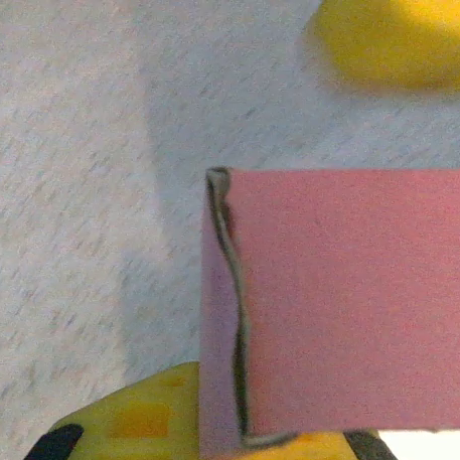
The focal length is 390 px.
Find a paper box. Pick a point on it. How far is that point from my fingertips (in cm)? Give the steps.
Where the fingertips would meet: at (210, 384), depth ≈ 9.3 cm
Paper box: at (364, 291), depth ≈ 4.8 cm
Forward = object depth − fingertip depth = 4.8 − 9.3 = -4.5 cm
Right of the fingertips ≈ 1.8 cm
Down from the fingertips ≈ -2.8 cm
Straight-line distance = √(forward² + right² + down²) = √((-4.5)² + 1.8² + (-2.8)²) = 5.6 cm
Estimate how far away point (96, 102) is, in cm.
27.5
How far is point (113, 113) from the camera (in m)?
0.269
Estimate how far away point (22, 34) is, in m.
0.325
